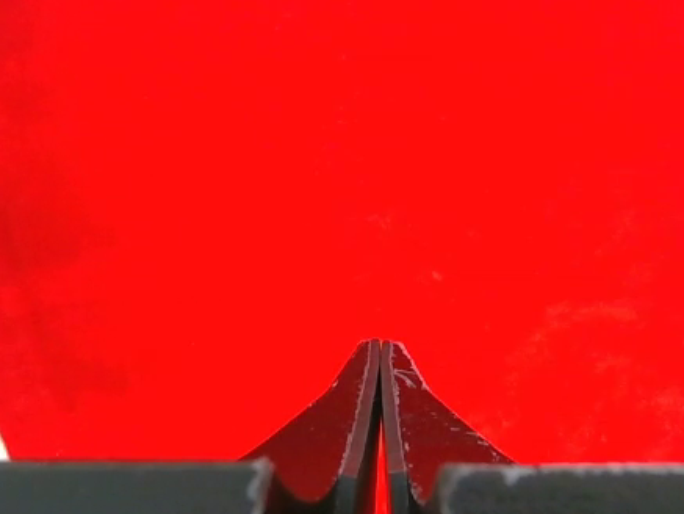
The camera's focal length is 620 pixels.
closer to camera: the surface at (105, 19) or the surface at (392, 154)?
the surface at (105, 19)
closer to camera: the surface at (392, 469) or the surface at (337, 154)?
the surface at (392, 469)
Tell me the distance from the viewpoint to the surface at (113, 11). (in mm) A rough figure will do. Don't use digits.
one hundred fifty-eight millimetres
